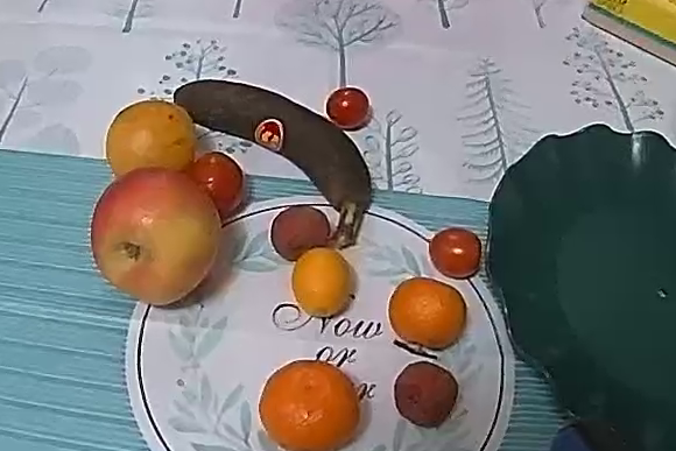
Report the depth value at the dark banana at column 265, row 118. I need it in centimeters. 43.6 cm
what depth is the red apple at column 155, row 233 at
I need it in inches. 13.7 in
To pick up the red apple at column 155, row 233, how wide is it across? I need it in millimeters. 66 mm
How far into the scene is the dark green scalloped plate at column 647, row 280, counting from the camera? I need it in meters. 0.391 m
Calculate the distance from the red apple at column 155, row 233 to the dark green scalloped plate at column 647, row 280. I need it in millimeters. 298 mm
